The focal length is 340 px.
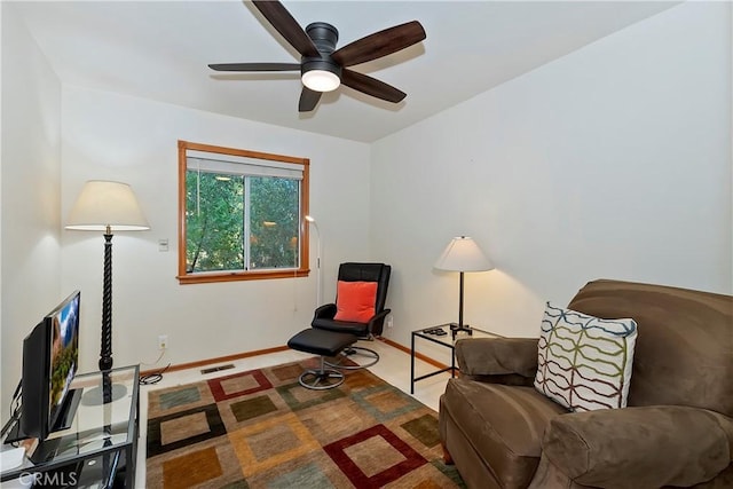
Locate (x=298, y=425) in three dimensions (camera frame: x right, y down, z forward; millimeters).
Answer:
(-457, 1213, 2270)

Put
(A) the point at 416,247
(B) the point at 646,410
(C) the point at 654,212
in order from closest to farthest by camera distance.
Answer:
(B) the point at 646,410 < (C) the point at 654,212 < (A) the point at 416,247

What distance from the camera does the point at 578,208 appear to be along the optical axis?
2240mm

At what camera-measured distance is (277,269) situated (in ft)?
12.3

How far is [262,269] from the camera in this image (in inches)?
145

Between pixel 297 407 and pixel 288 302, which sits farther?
pixel 288 302

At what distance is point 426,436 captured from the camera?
2.14 metres

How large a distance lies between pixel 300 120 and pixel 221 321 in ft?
7.25

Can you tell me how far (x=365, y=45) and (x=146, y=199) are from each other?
8.22 feet

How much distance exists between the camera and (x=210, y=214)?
3396mm

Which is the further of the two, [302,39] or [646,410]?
[302,39]

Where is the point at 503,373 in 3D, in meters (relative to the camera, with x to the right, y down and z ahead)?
(0.74, 0.70, 1.83)

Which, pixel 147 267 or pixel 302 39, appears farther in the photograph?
pixel 147 267

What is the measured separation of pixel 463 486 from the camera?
172 centimetres

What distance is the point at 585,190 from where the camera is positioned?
86.6 inches

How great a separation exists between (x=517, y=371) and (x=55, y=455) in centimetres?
212

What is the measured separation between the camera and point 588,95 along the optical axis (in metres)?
2.18

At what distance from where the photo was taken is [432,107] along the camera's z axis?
10.4 feet

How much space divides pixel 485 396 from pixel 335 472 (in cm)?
92

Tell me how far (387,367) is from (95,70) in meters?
3.42

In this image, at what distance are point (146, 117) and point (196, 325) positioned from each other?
1967mm

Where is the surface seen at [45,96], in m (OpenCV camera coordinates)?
(-2.22, -1.02, 2.34)

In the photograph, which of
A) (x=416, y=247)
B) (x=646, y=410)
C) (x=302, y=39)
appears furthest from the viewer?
(x=416, y=247)
